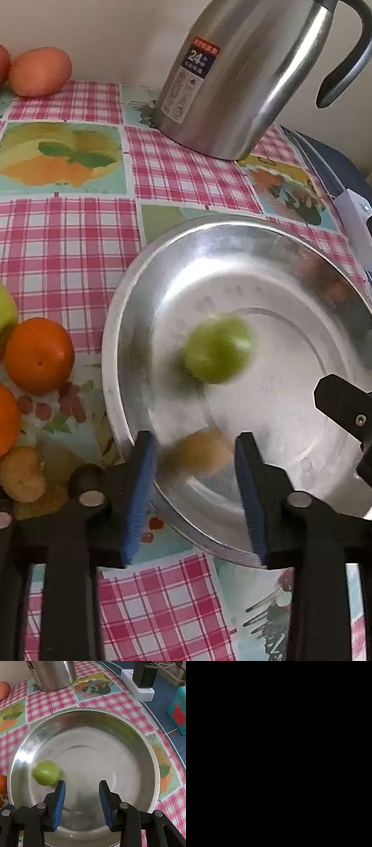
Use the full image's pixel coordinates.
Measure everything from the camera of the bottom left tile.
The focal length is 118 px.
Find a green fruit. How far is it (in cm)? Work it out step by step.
Position in the image: (45, 773)
Edge pixels: (38, 762), (53, 783)
Size in pixels = √((53 − 38)² + (783 − 762)²) = 26 px
Real size ≈ 3.9 cm
Distance = focal length × real size ÷ size in pixels = 118 × 3.9 ÷ 26 = 17.7 cm
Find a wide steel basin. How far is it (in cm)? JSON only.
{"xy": [138, 744], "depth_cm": 16.9}
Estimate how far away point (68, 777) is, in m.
0.191
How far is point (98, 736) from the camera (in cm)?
20.9
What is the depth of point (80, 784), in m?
0.184
